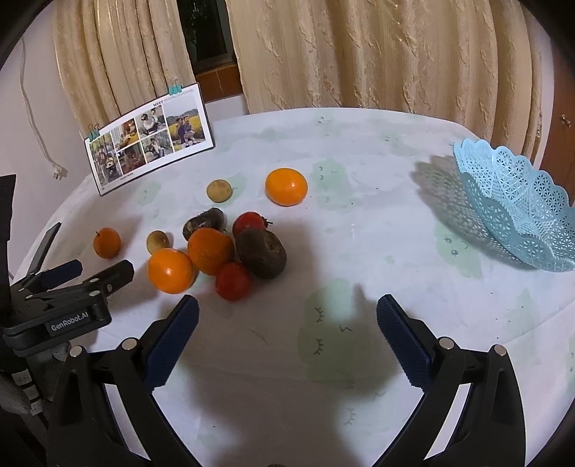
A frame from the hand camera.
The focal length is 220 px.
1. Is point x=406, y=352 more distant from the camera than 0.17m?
no
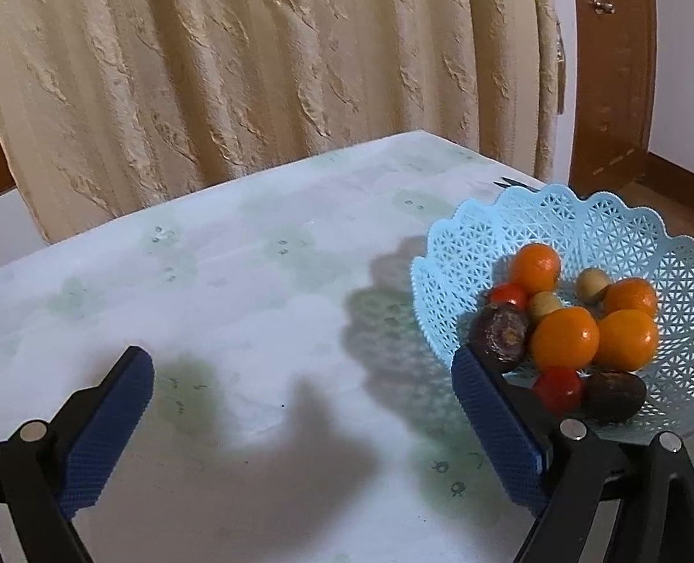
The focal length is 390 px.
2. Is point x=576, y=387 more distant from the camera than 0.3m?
no
